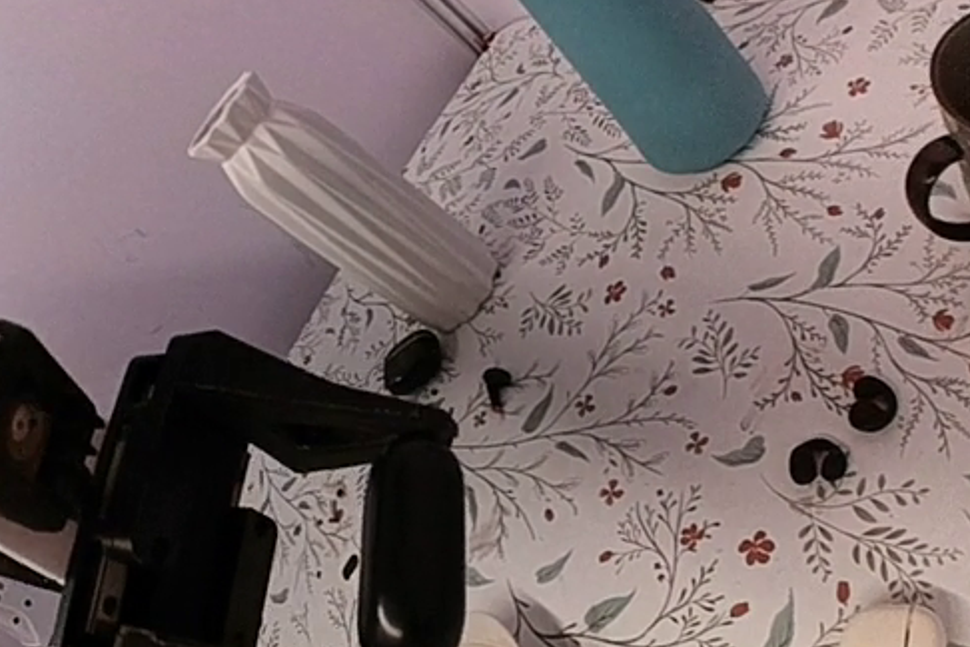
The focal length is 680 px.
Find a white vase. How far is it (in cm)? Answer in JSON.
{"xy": [304, 176], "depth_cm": 41.9}
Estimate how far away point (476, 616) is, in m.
0.348
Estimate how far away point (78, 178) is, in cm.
62.6
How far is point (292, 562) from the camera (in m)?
0.545
